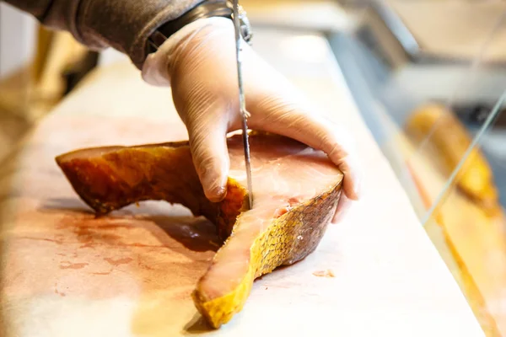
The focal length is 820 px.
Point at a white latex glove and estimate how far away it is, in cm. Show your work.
Position in the image: (220, 110)
Edges: (159, 50), (358, 186)
Apparent size = √((358 − 159)² + (186 − 50)²) = 241 px
Physical size ≈ 18.3 cm
Distance = focal length × physical size ÷ apparent size = 820 × 18.3 ÷ 241 = 62.3 cm
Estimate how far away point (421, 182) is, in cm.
81.4
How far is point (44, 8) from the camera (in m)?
0.714
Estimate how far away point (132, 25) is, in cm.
66.9
